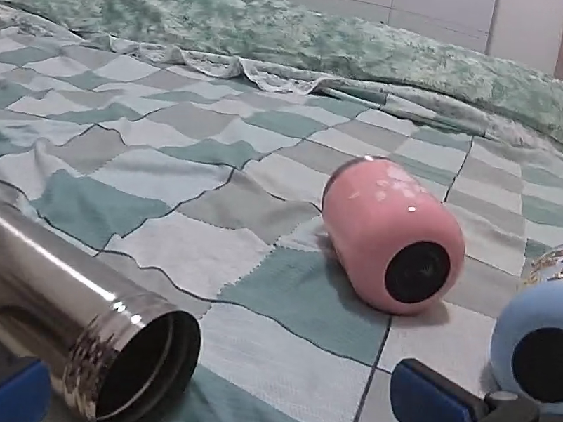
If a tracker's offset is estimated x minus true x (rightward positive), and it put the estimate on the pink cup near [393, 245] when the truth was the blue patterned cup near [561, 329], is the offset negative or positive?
Negative

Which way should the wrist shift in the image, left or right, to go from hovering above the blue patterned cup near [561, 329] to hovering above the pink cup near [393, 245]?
Left

